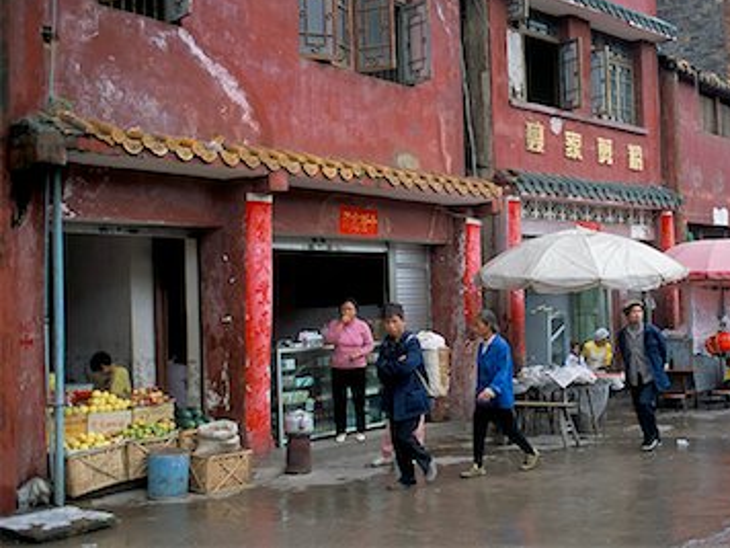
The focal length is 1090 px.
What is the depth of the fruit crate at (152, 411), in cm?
996.1
